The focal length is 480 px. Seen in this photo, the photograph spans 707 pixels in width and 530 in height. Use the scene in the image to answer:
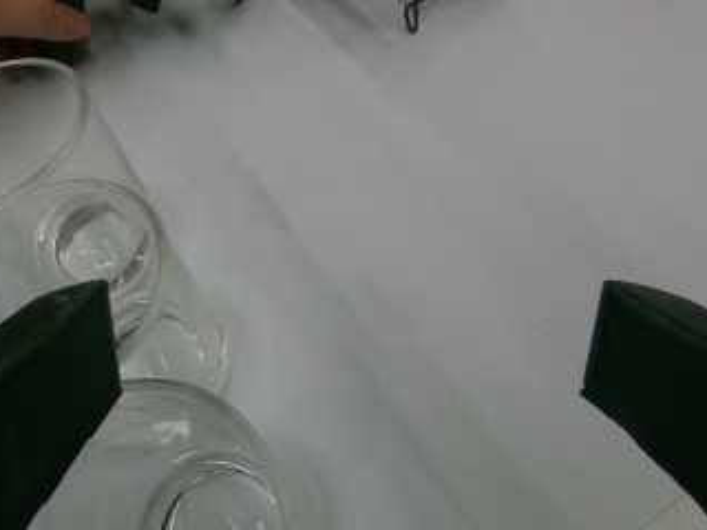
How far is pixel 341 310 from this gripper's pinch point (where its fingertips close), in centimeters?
9.9

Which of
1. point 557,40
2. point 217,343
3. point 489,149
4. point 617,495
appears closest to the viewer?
point 617,495

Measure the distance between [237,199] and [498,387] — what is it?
15.0 cm

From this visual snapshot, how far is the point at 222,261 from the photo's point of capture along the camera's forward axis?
0.226m

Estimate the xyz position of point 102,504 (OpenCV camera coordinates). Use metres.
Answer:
(-0.094, 0.090, 0.172)

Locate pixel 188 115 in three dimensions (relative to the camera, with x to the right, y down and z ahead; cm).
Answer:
(-9.7, -8.7, 27.4)

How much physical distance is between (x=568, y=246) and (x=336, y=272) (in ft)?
0.336

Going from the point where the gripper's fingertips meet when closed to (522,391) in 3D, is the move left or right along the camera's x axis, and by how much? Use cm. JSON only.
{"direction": "right", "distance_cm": 6.6}

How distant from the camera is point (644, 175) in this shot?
235 millimetres

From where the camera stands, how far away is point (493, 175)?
9.45 inches

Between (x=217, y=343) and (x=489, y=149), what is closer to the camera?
(x=217, y=343)

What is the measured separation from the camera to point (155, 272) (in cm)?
22.1

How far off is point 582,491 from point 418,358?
0.071 metres

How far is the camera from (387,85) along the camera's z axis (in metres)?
0.274

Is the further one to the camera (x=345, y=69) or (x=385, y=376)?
(x=345, y=69)

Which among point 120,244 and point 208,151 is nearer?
point 120,244

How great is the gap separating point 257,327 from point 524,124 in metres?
0.169

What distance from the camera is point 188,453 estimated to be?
178mm

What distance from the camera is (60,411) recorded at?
0.221ft

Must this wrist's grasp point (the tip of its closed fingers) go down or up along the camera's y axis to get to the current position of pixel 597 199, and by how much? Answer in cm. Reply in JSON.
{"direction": "up", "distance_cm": 3.6}

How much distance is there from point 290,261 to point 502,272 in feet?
0.310

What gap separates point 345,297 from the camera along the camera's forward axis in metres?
0.214

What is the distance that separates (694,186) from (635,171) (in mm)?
25

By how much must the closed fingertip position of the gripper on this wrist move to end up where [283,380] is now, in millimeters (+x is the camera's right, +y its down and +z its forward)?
(-28, 42, 84)

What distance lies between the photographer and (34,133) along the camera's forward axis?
8.01 inches

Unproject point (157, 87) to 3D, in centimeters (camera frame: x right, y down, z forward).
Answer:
(-12.1, -11.0, 28.7)

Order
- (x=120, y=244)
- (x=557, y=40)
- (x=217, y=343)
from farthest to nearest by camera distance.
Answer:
(x=557, y=40)
(x=120, y=244)
(x=217, y=343)
